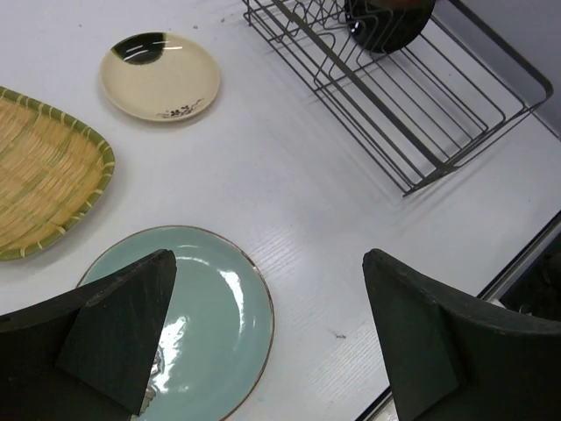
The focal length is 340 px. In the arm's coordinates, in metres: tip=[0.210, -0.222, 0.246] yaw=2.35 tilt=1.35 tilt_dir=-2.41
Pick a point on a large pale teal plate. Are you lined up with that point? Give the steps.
Large pale teal plate: at (216, 333)
Where the gripper would land if lowered vertically: (235, 328)
Error right in the picture ≈ -0.020 m
Error up in the picture ≈ -0.006 m
Picture right, in the arm's axes = (cos(yaw), sin(yaw)) = (cos(2.35), sin(2.35)) = (-0.703, 0.711)
Picture up, in the arm's axes = (-sin(yaw), cos(yaw)) = (-0.711, -0.703)
Move = error right × picture right + error up × picture up = -0.020 × (-0.703, 0.711) + (-0.006) × (-0.711, -0.703) = (0.018, -0.010) m
New position = tip + move = (0.210, -0.222) + (0.018, -0.010) = (0.228, -0.232) m
Distance to move = √(0.018² + (-0.010)²) = 0.021 m
Lined up (within 0.02 m)? 0.021 ≥ 0.02, so no
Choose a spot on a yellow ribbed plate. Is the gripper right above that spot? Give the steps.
Yellow ribbed plate: at (57, 162)
Where the gripper would land if lowered vertically: (235, 328)
Error right in the picture ≈ -0.209 m
Error up in the picture ≈ 0.170 m
Picture right, in the arm's axes = (cos(yaw), sin(yaw)) = (cos(2.35), sin(2.35)) = (-0.703, 0.711)
Picture up, in the arm's axes = (-sin(yaw), cos(yaw)) = (-0.711, -0.703)
Move = error right × picture right + error up × picture up = -0.209 × (-0.703, 0.711) + 0.170 × (-0.711, -0.703) = (0.026, -0.268) m
New position = tip + move = (0.210, -0.222) + (0.026, -0.268) = (0.236, -0.490) m
Distance to move = √(0.026² + (-0.268)²) = 0.269 m
Lined up (within 0.02 m)? 0.269 ≥ 0.02, so no
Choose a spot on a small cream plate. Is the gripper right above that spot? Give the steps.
Small cream plate: at (159, 76)
Where the gripper would land if lowered vertically: (235, 328)
Error right in the picture ≈ -0.122 m
Error up in the picture ≈ 0.323 m
Picture right, in the arm's axes = (cos(yaw), sin(yaw)) = (cos(2.35), sin(2.35)) = (-0.703, 0.711)
Picture up, in the arm's axes = (-sin(yaw), cos(yaw)) = (-0.711, -0.703)
Move = error right × picture right + error up × picture up = -0.122 × (-0.703, 0.711) + 0.323 × (-0.711, -0.703) = (-0.144, -0.314) m
New position = tip + move = (0.210, -0.222) + (-0.144, -0.314) = (0.066, -0.536) m
Distance to move = √((-0.144)² + (-0.314)²) = 0.345 m
Lined up (within 0.02 m)? 0.345 ≥ 0.02, so no
